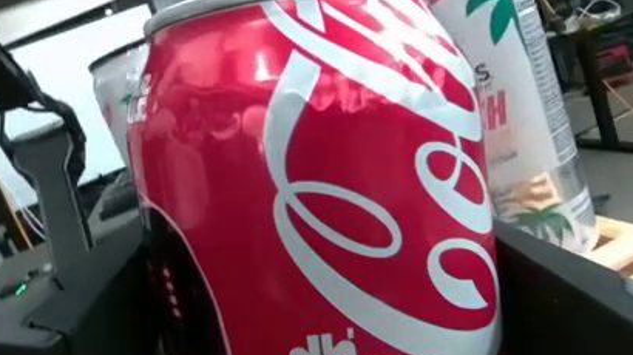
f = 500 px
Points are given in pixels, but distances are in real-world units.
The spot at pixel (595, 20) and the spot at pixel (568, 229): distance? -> ~280.3 centimetres
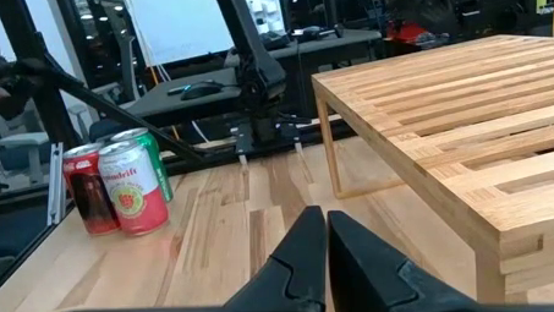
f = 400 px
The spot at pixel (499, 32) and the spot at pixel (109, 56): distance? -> ~308.0 centimetres
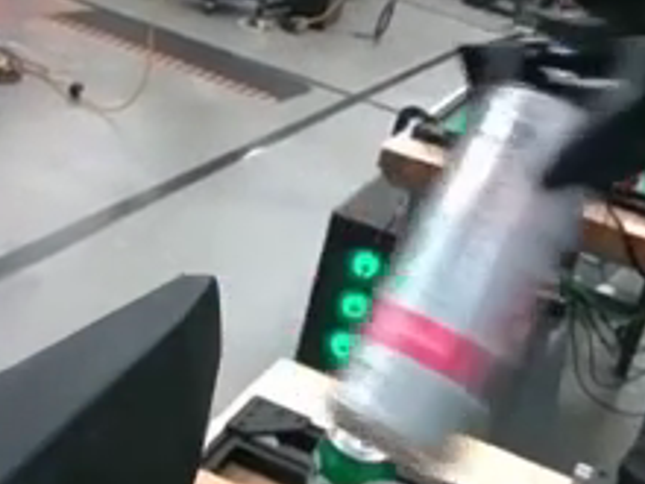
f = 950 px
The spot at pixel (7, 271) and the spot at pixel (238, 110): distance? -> ~191.8 centimetres
